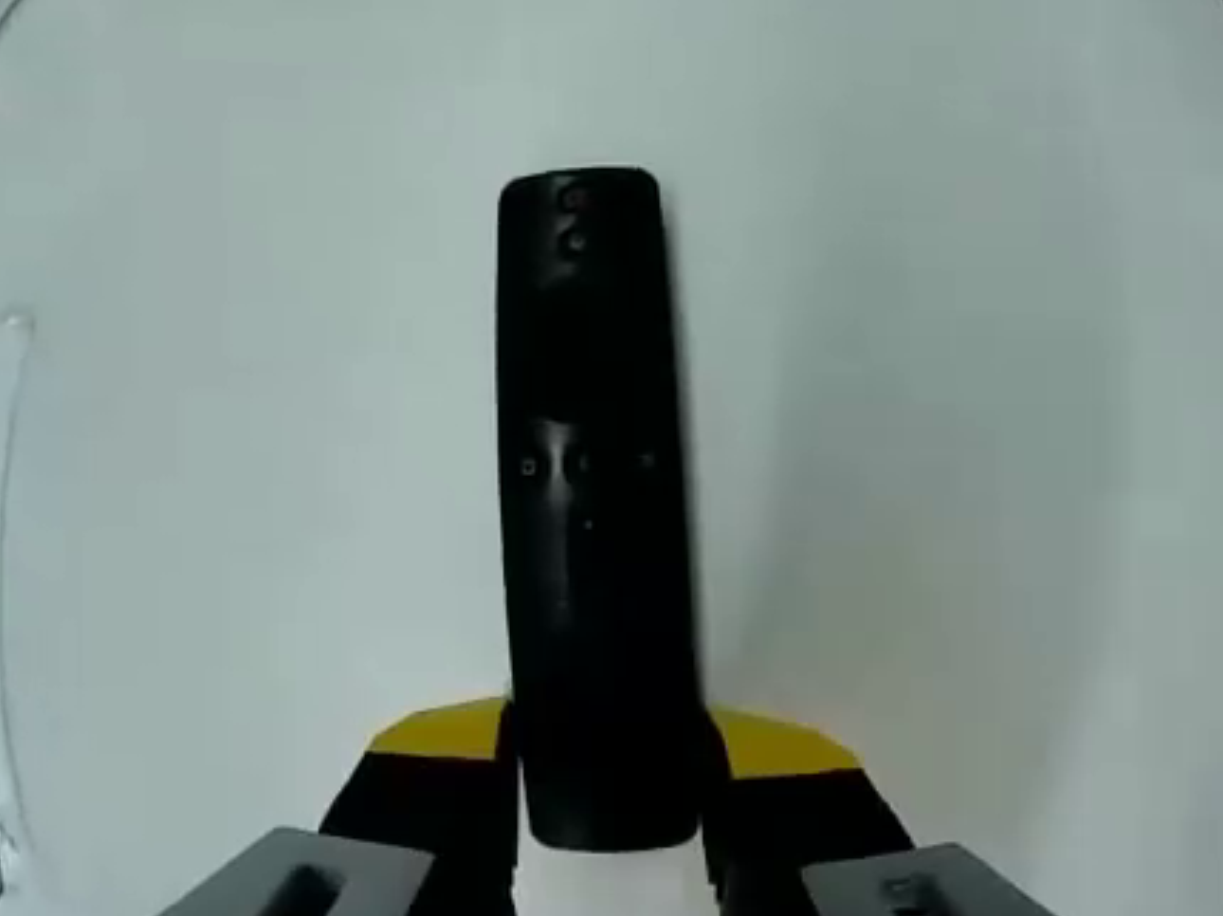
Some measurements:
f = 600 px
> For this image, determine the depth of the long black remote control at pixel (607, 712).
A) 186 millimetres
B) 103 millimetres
B
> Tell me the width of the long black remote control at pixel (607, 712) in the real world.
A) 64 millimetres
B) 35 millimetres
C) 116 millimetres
B
